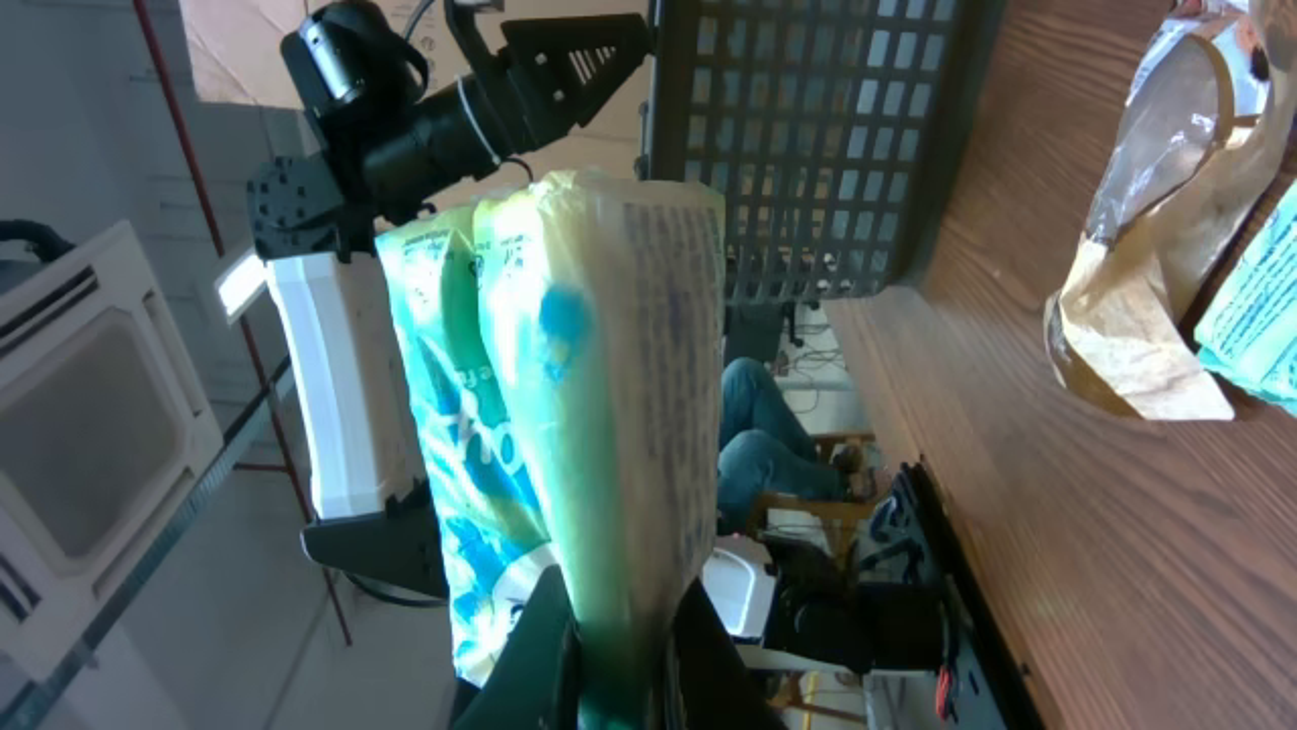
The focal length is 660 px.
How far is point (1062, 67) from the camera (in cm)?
43.6
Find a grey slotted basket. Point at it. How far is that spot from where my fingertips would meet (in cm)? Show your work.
Where the fingertips would meet: pixel (641, 603), depth ≈ 9.5 cm
Grey slotted basket: pixel (817, 90), depth ≈ 52.7 cm
Forward = object depth − fingertip depth = 52.7 − 9.5 = 43.2 cm
Right of the fingertips ≈ 14.1 cm
Down from the fingertips ≈ -25.3 cm
Straight-line distance = √(forward² + right² + down²) = √(43.2² + 14.1² + (-25.3)²) = 52.0 cm
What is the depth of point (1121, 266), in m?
0.309
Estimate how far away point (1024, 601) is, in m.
0.436
